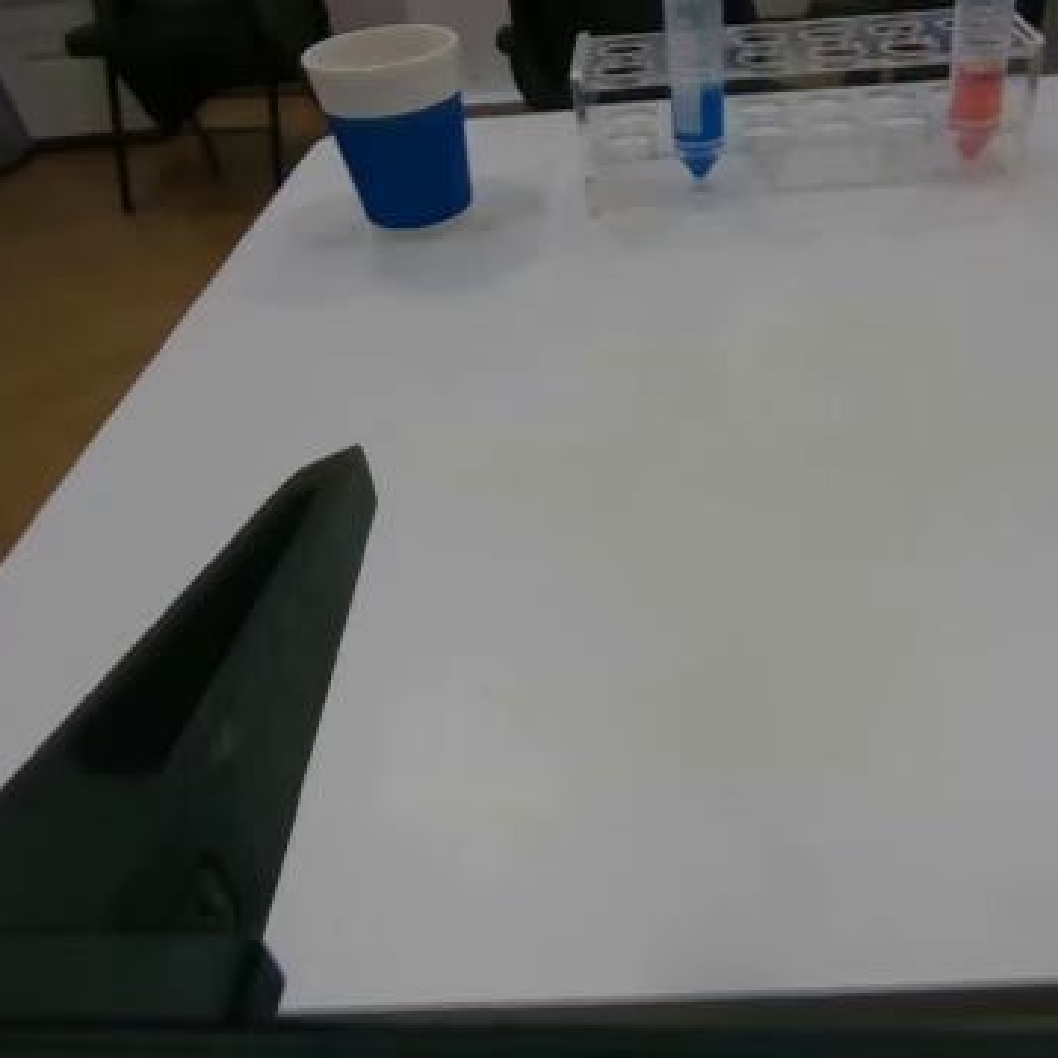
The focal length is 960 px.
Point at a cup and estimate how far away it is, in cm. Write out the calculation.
Pixel: (415, 158)
Edges: (333, 132), (462, 120)
Size in the image = √((462 − 333)² + (132 − 120)²) = 130 px
Real size ≈ 6.5 cm
Distance from the camera = focal length × real size ÷ size in the image = 960 × 6.5 ÷ 130 = 48.0 cm
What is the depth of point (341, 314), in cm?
45.6
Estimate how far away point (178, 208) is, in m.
2.428
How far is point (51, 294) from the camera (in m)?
2.120
